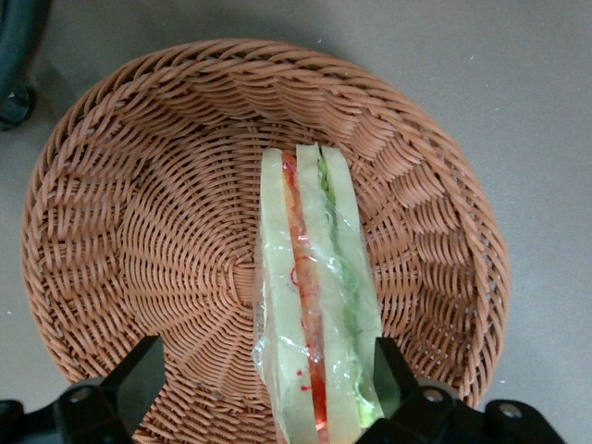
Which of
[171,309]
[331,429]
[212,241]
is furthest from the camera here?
[171,309]

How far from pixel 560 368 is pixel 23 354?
0.440 m

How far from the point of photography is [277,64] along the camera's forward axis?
171 millimetres

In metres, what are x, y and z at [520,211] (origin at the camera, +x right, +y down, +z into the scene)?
(0.140, -0.010, 0.225)

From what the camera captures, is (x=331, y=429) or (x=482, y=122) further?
(x=482, y=122)

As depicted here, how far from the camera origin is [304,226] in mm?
176

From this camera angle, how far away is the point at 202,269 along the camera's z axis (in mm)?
254

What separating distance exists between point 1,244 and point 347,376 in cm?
30.2

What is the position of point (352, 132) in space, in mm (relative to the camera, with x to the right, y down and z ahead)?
(30, -53, 201)

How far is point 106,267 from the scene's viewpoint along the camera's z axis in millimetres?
264

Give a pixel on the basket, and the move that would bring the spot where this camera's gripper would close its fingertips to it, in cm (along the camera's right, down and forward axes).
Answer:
[140, 184], offset (-9.8, -8.2, 8.5)

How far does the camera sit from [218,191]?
0.237m

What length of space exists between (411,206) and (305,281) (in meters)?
0.089

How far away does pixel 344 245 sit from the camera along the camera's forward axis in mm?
176

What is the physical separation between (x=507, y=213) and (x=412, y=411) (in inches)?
6.88

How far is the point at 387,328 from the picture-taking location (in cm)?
24.4

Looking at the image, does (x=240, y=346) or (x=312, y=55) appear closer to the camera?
(x=312, y=55)

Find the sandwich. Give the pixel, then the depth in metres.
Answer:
(320, 305), 0.160 metres

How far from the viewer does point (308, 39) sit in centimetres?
21.4
